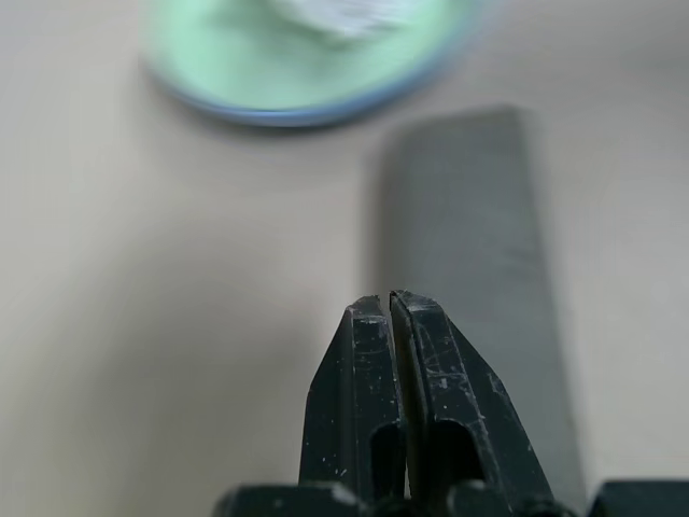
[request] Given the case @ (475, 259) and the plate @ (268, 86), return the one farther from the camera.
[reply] the plate
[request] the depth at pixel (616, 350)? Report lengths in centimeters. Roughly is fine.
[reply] 15 centimeters
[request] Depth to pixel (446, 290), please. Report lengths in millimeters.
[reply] 161 millimeters
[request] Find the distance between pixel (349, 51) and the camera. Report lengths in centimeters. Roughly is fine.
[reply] 21 centimeters
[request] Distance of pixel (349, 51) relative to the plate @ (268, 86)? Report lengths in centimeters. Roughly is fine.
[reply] 4 centimeters
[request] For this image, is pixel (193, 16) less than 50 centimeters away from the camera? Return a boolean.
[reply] true
